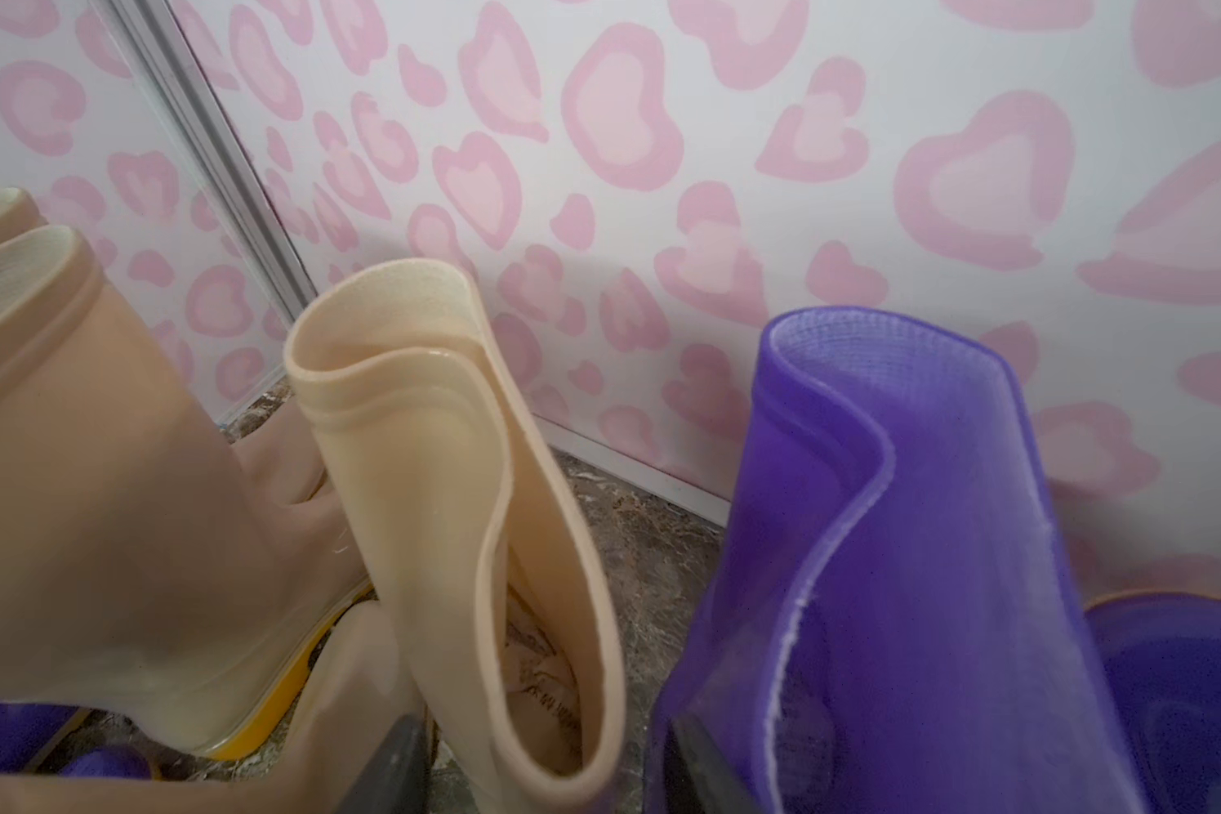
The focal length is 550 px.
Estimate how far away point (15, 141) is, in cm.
40.3
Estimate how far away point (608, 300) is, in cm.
36.6
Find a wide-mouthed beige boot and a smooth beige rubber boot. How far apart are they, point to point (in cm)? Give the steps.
Wide-mouthed beige boot: at (21, 533), depth ~ 19.5 cm
Smooth beige rubber boot: at (413, 492), depth ~ 16.7 cm
Difference in the image plane ~ 14.7 cm
Depth difference = 19.5 - 16.7 = 2.8 cm
Total distance = sqrt(difference in the image plane**2 + depth difference**2) = sqrt(14.7**2 + 2.8**2) = 15.0 cm
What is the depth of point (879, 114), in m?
0.219
